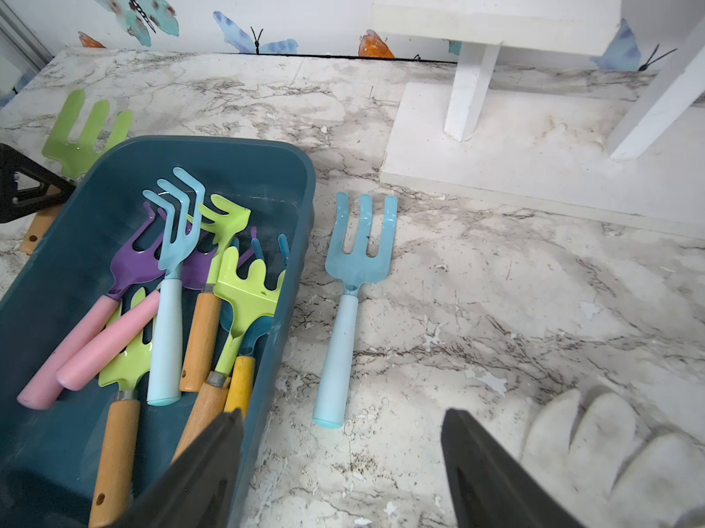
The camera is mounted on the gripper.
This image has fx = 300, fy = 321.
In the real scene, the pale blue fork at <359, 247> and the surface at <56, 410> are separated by 31.6 centimetres, point to point.
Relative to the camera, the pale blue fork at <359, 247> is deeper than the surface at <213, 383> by 7.1 centimetres.
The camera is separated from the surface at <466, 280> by 28.9 centimetres.
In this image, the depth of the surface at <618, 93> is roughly 37.8 centimetres.
